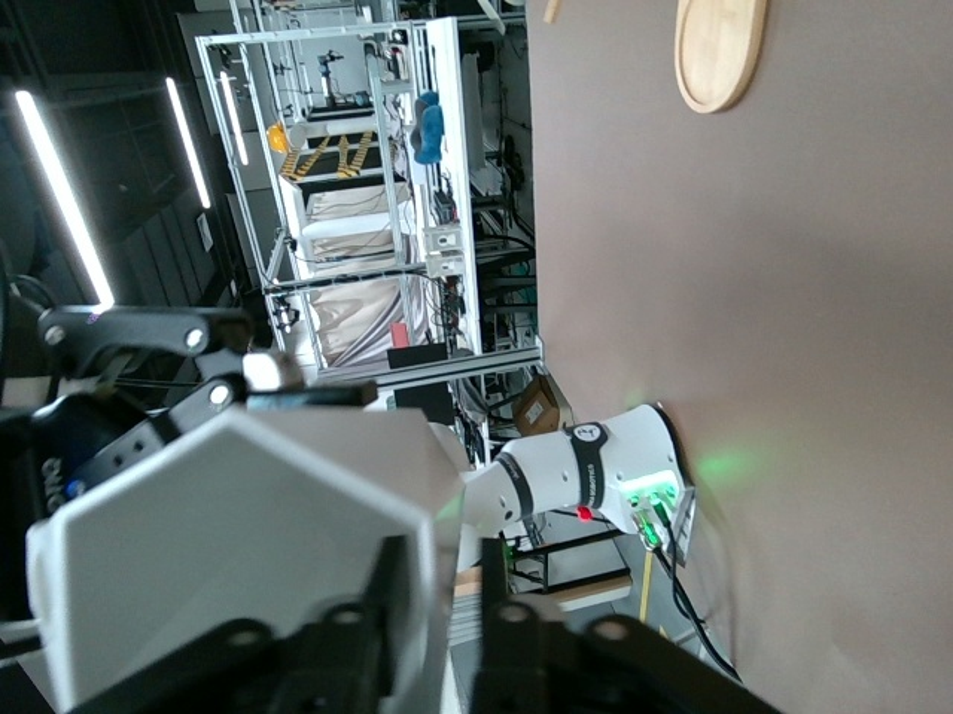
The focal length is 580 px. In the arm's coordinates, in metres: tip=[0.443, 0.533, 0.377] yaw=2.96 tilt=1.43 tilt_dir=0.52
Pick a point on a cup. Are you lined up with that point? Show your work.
Cup: at (224, 552)
Spot straight below the gripper: (450, 567)
Offset right in the image ≈ -0.007 m
Offset up in the image ≈ 0.018 m
Image right, in the arm's axes = (cos(yaw), sin(yaw)) = (cos(2.96), sin(2.96)) = (-0.984, 0.181)
Image up, in the arm's axes = (-sin(yaw), cos(yaw)) = (-0.181, -0.984)
Move = offset right × image right + offset up × image up = -0.007 × (-0.984, 0.181) + 0.018 × (-0.181, -0.984) = (0.004, -0.019) m
New position = tip + move = (0.443, 0.533) + (0.004, -0.019) = (0.447, 0.514) m
Length of the move = √(0.004² + (-0.019)²) = 0.019 m
Lined up (within 0.02 m)? 0.019 < 0.02, so yes
